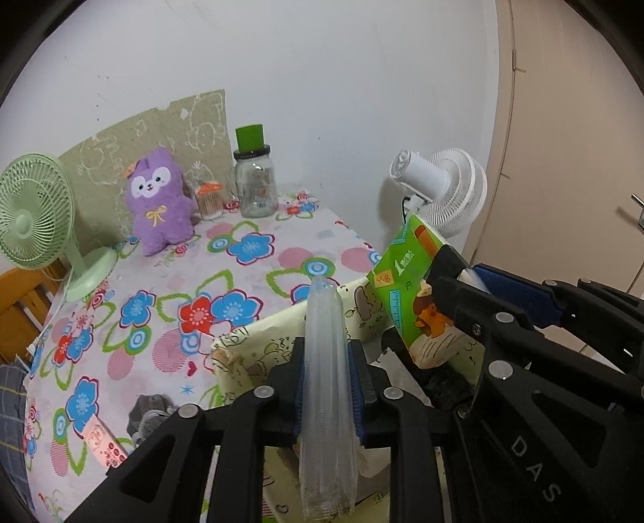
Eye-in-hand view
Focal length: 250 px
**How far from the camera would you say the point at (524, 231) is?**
78.1 centimeters

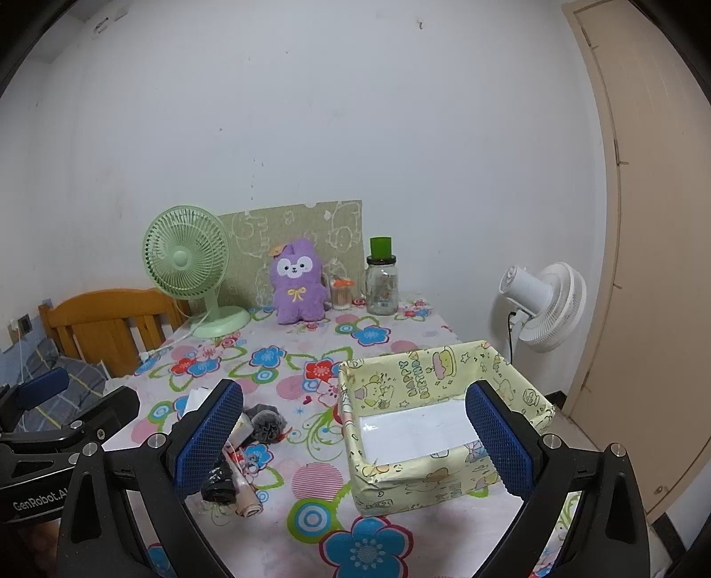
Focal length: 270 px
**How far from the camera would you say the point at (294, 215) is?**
70.6 centimeters

